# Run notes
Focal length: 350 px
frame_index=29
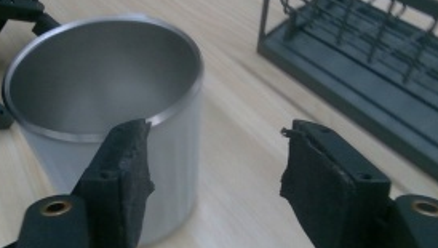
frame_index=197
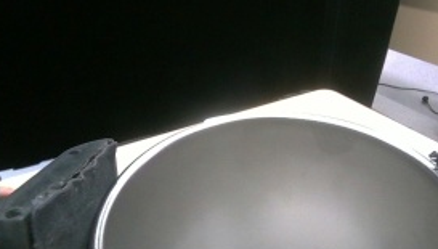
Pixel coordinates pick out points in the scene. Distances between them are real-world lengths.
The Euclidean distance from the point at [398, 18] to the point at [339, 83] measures 523 mm.
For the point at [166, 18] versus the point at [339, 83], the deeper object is the point at [339, 83].
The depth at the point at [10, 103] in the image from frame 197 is 811 mm.
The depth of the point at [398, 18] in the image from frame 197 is 1661 mm.
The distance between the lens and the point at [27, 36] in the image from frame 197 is 780 mm.
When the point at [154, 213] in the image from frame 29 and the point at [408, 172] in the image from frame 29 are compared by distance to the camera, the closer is the point at [154, 213] in the image from frame 29.
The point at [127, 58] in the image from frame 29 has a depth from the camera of 189 mm.
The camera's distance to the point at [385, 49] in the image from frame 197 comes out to 1335 mm.
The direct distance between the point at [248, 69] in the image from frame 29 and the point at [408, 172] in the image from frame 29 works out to 147 mm.
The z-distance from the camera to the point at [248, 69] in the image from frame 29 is 315 mm.
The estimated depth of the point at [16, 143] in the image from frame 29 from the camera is 245 mm.
